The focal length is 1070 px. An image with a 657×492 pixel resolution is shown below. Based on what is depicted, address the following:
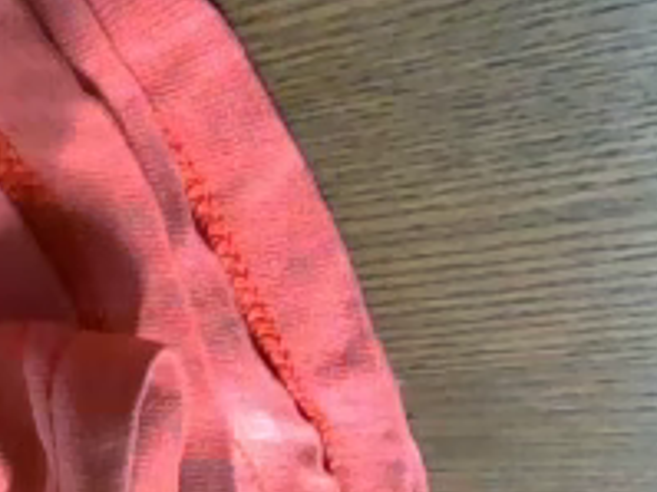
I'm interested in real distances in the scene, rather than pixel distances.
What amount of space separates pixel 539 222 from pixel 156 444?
0.165 ft

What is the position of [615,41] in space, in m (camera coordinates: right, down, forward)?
(0.026, -0.019, 0.111)

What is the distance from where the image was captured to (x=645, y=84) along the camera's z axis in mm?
115

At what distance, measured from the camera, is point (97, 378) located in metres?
0.112

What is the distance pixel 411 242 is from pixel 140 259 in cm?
3.5

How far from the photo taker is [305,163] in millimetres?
127

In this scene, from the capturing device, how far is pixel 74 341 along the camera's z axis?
114 mm

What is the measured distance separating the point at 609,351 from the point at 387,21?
5.7 centimetres

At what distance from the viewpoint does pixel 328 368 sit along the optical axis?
136 millimetres

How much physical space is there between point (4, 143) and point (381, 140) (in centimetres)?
4.1

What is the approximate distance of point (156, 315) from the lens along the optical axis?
0.122 meters

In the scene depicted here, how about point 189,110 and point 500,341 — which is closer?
point 189,110

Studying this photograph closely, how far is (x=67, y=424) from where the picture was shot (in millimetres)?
111

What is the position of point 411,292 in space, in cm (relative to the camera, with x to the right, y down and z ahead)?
(1.0, 0.6, 14.2)

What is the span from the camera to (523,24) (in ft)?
0.363

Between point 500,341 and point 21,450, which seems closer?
point 21,450

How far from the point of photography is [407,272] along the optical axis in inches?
5.46

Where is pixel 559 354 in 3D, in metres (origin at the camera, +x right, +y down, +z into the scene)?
(0.028, 0.014, 0.147)
